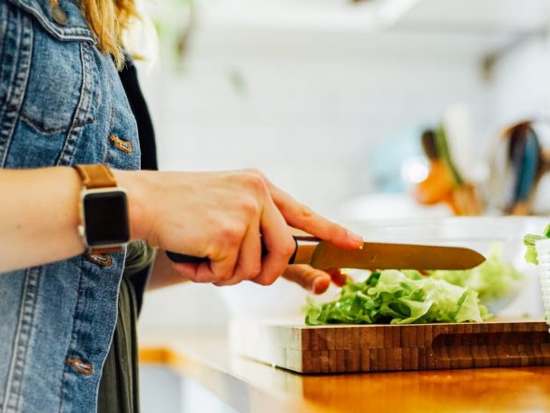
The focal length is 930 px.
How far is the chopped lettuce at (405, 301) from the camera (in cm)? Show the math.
Edge pixels: (304, 308), (483, 305)
Real size ≈ 20.2 cm
Apparent size = √((483 − 304)² + (308 − 305)²) = 179 px
Depth = focal length × real size ÷ apparent size = 930 × 20.2 ÷ 179 = 104.9 cm
